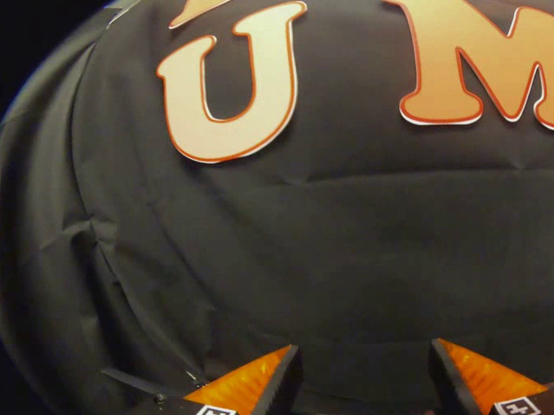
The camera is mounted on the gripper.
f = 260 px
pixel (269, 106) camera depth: 386 millimetres
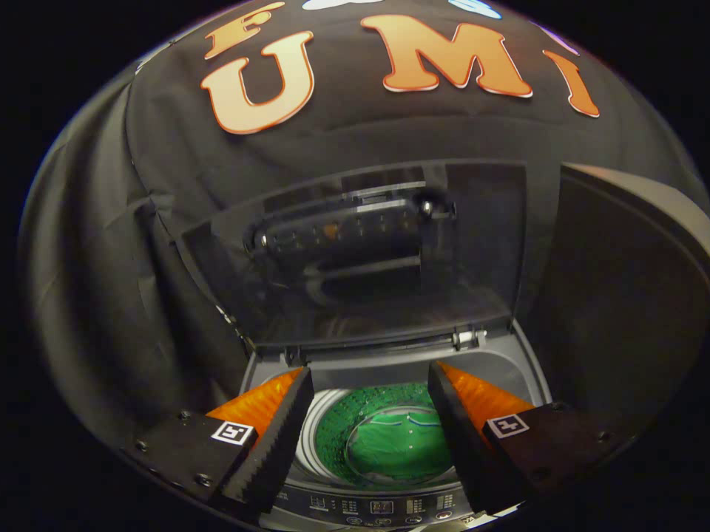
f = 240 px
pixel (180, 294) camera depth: 563 millimetres
